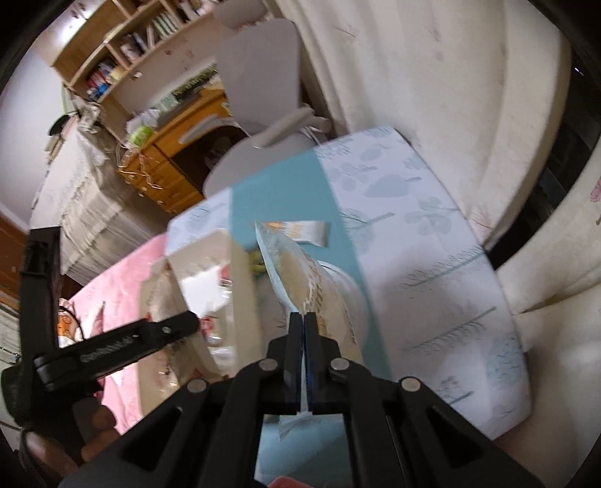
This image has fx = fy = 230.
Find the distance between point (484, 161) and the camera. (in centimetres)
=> 19.8 centimetres.
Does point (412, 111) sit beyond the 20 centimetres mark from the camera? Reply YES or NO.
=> YES.
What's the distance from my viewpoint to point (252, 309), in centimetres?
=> 35.5 centimetres.
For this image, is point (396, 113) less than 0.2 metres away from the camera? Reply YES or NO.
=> NO.
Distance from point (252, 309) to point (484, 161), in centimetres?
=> 39.5 centimetres.
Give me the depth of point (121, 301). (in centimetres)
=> 74.8 centimetres.
